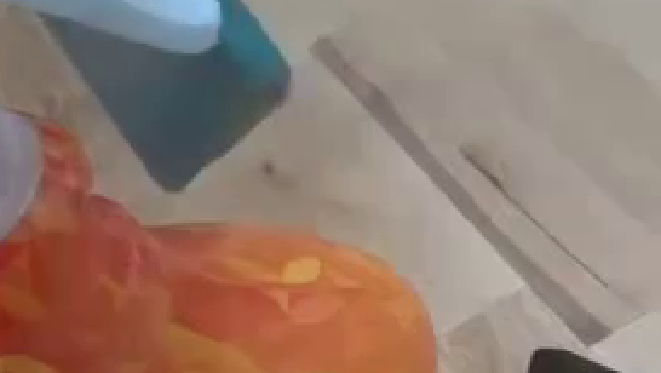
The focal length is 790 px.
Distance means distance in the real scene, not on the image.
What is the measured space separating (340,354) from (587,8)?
256 millimetres

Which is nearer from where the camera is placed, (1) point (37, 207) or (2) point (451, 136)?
(1) point (37, 207)

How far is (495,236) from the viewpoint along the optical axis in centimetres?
31.5

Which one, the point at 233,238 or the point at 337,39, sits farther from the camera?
the point at 337,39

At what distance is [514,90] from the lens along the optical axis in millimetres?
354

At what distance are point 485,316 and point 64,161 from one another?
0.682 ft

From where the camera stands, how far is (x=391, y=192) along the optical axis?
33.9 centimetres

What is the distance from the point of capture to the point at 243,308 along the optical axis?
0.154 m

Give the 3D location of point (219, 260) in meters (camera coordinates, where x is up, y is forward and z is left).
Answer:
(-0.015, 0.156, 0.022)

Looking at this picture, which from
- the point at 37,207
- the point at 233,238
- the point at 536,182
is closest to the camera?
the point at 37,207

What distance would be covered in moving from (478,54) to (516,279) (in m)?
0.114

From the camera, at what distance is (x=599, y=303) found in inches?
11.42

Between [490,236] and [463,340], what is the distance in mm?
44

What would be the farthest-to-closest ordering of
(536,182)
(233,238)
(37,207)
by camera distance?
(536,182) > (233,238) > (37,207)

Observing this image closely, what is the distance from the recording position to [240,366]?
150mm

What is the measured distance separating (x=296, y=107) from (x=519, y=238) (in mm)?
124

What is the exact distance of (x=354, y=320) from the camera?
0.169 meters

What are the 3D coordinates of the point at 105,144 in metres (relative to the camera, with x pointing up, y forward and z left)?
(0.023, 0.401, 0.118)

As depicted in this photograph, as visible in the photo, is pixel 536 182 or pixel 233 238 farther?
pixel 536 182

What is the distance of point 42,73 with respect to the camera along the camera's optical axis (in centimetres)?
45.0

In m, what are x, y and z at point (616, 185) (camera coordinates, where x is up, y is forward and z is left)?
(0.000, 0.316, -0.102)

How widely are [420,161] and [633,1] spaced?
0.366 feet

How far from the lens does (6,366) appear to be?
4.59 inches
